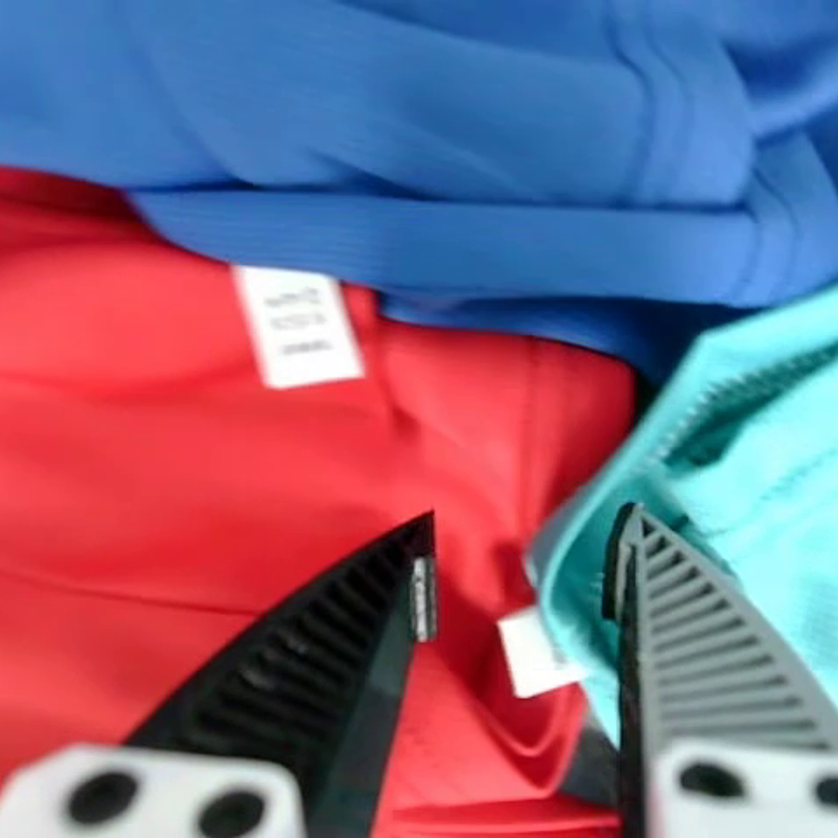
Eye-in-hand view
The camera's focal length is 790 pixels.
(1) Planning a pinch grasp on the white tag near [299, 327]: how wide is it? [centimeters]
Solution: approximately 1.4 centimeters
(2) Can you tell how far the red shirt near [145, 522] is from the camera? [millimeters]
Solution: approximately 124 millimeters
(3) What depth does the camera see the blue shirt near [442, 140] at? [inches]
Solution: approximately 3.8 inches
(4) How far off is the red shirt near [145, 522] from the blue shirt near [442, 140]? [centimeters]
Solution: approximately 7.5 centimeters
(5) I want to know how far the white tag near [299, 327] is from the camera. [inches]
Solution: approximately 4.3 inches
